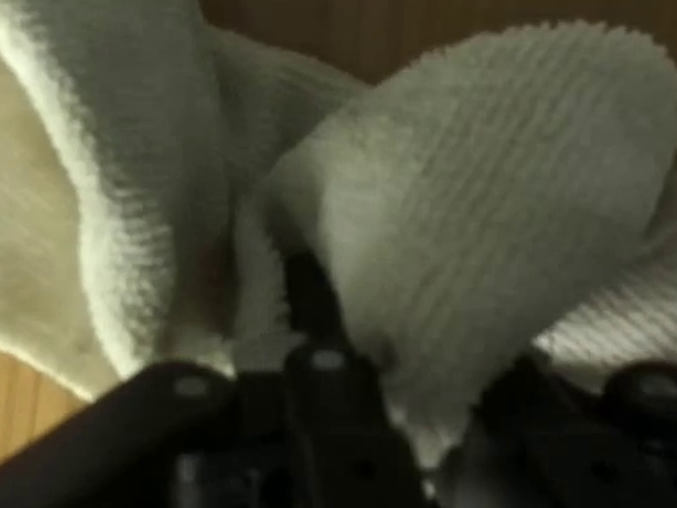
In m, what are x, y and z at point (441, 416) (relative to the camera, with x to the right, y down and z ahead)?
(0.013, 0.021, 0.130)

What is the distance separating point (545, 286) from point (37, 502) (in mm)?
72

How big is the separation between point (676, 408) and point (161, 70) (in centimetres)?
9.0

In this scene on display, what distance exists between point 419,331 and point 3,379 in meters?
0.125

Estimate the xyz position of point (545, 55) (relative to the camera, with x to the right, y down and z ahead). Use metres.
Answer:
(0.029, -0.028, 0.143)

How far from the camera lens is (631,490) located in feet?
0.334

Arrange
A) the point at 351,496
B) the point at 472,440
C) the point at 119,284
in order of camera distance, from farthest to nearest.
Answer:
the point at 119,284
the point at 472,440
the point at 351,496

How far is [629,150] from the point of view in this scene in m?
0.144

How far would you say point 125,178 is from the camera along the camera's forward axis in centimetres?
14.6

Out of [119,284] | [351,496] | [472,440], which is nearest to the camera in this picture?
[351,496]

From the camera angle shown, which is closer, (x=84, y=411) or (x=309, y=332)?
(x=84, y=411)

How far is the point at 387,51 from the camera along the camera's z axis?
7.80 inches

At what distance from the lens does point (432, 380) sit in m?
0.133

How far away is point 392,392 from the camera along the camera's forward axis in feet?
0.436

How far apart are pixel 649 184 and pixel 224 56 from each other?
84 mm

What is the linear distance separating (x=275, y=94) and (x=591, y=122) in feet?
0.215

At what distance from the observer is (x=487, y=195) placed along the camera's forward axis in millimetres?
136

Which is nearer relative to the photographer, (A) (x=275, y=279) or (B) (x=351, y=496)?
(B) (x=351, y=496)

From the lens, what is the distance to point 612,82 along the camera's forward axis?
0.473ft

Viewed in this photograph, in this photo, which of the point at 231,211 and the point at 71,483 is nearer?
the point at 71,483

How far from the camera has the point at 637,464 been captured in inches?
4.19

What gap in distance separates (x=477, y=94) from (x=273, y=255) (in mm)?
42

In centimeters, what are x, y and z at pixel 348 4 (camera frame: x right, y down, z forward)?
(0.2, -5.0, 19.7)
